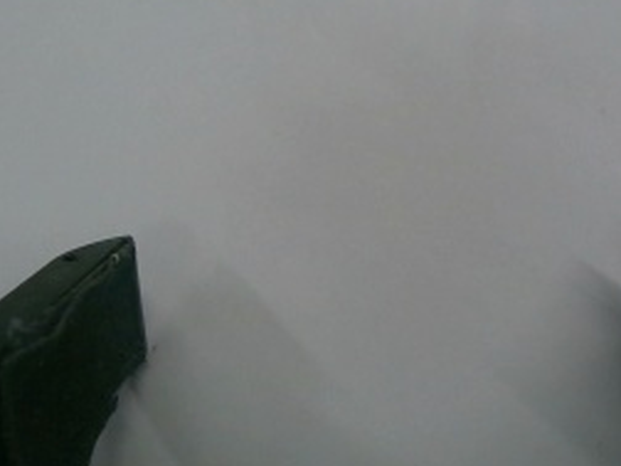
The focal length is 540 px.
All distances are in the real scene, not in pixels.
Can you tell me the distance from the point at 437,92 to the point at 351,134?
2.5 cm

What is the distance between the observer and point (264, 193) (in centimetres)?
12.6

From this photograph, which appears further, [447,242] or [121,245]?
[447,242]

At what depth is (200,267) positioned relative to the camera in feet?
0.394

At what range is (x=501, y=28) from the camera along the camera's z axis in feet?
0.463

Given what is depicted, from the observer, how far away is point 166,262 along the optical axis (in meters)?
0.121

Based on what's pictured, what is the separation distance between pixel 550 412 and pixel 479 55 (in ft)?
0.294

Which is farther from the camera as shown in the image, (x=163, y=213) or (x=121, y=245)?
(x=163, y=213)

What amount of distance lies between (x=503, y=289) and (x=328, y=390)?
4.3 cm

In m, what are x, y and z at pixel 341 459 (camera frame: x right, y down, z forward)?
(0.006, 0.043, 0.103)

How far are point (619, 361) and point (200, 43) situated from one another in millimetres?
127

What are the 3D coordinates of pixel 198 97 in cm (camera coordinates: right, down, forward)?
(-2.8, -3.5, 13.8)

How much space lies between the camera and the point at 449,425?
4.11 inches

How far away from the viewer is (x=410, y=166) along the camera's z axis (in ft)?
0.416

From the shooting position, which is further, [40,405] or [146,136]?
[146,136]

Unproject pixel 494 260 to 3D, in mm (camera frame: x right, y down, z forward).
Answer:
(41, 6, 117)

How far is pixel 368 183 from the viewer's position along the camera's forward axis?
126mm

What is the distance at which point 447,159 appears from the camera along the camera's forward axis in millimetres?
127

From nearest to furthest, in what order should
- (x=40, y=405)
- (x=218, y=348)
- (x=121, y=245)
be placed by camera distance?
(x=40, y=405) → (x=121, y=245) → (x=218, y=348)

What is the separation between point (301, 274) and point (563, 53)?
0.091 m

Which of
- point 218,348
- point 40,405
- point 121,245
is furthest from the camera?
point 218,348

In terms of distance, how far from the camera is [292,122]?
133mm

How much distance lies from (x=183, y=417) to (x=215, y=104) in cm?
7.5
